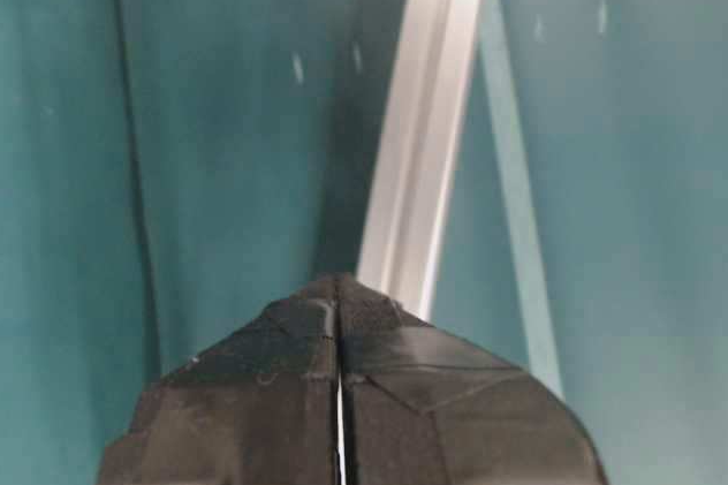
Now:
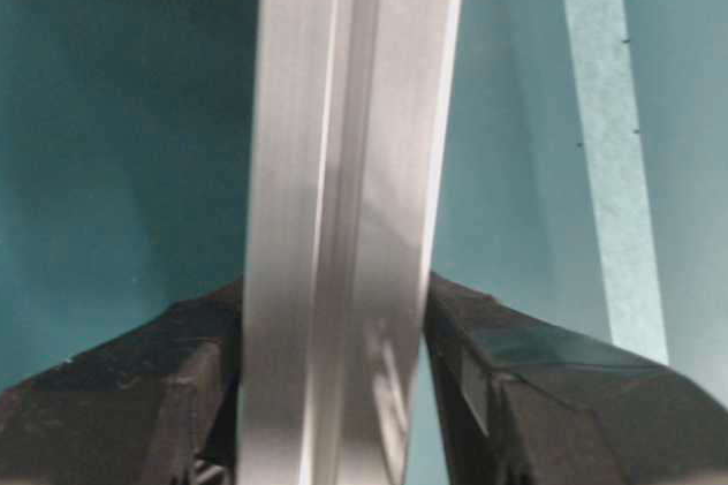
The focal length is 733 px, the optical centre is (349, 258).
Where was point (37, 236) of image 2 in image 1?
[251, 270]
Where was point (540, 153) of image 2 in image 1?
[492, 245]
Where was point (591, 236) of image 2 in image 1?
[515, 285]
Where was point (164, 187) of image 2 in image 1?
[316, 250]
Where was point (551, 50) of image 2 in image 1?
[497, 200]
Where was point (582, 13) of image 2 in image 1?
[511, 185]
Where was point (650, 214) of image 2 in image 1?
[542, 277]
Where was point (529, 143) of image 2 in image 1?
[487, 240]
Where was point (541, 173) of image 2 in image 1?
[492, 254]
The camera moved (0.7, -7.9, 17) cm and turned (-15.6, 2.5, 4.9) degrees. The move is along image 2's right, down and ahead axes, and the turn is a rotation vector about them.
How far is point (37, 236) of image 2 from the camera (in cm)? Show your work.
Same point in image 1: (251, 270)
Lens distortion: small
Without the rotation = (251, 270) rotated by (15.6, -2.5, -4.9) degrees = (207, 76)
Disparity in x = 207 - 37 = 170 px
Pixels from centre = 207 - 349 = -142 px
Depth = (focal length * move right - pixels from centre * move ahead) / disparity = (733 * 0.7 - (-142) * 17) / 170 = (513.1 - (-2414)) / 170 = 2927.1 / 170 = 17.2 cm
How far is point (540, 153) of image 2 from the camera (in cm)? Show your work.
Same point in image 1: (492, 245)
Lens distortion: small
Without the rotation = (492, 245) rotated by (15.6, -2.5, -4.9) degrees = (454, 29)
Disparity in y = 29 - 153 = -124 px
Pixels from centre = 29 - 258 = -229 px
Depth = (focal length * move down - pixels from centre * move ahead) / disparity = (733 * (-7.9) - (-229) * 17) / (-124) = (-5790.7 - (-3893)) / (-124) = -1897.7 / (-124) = 15.3 cm
